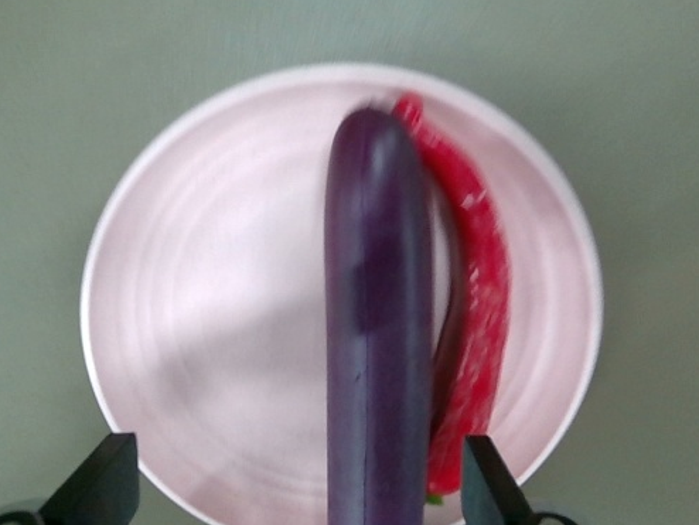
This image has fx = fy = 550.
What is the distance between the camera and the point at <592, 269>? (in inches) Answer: 8.2 inches
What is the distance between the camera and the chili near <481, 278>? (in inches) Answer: 8.3 inches
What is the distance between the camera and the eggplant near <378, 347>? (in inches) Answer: 7.1 inches
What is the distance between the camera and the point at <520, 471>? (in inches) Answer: 9.1 inches
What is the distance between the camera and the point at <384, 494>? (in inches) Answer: 7.4 inches
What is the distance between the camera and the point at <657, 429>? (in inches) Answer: 10.1 inches
